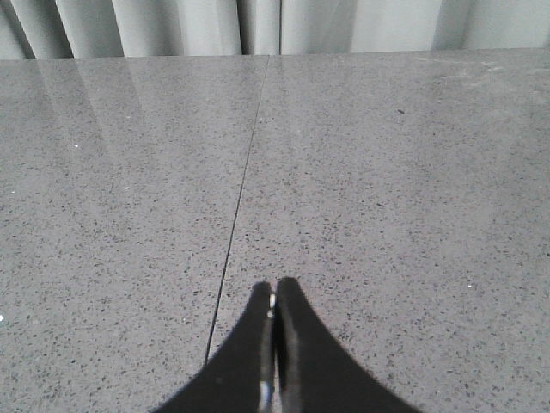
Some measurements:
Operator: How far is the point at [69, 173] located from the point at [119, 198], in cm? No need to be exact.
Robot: My estimate is 8 cm.
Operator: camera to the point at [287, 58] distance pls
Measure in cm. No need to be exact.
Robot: Its depth is about 63 cm.
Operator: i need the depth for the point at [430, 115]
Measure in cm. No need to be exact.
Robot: Approximately 47 cm.
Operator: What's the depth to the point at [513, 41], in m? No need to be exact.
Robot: Roughly 0.63 m.
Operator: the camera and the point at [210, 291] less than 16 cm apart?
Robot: no
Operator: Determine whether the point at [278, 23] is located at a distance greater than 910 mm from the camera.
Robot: no
